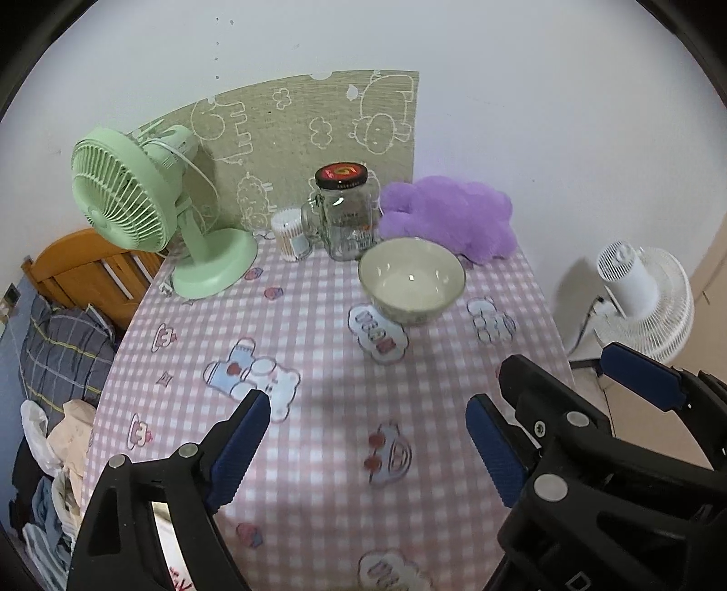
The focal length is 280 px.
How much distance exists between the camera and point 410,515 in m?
0.223

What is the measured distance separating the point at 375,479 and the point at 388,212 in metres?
0.374

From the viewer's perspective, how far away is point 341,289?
0.402 m

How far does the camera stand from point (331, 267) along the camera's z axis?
1.405 ft

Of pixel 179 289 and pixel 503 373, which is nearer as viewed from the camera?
pixel 503 373

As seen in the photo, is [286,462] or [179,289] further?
[179,289]

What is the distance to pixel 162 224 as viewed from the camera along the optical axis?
26.0cm

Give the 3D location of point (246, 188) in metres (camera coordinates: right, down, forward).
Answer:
(-0.219, -0.236, 0.438)

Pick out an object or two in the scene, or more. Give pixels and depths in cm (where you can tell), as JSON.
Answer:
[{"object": "table", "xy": [318, 454], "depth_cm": 26.5}, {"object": "bowl", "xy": [412, 281], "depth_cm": 36.7}, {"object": "glass jar", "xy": [348, 216]}, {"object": "purple plush cushion", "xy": [450, 216], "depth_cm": 38.1}, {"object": "green desk fan", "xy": [150, 213], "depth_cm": 23.5}]

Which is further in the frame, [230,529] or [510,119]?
[510,119]

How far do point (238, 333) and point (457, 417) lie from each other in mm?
301

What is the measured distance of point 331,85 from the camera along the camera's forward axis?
301 millimetres

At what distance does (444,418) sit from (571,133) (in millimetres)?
516

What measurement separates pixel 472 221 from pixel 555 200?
0.239m

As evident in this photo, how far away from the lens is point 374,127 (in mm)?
358

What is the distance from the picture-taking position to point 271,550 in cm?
19.7

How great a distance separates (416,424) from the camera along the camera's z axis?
282 millimetres

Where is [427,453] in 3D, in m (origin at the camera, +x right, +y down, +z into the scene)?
(0.064, 0.141, 0.261)
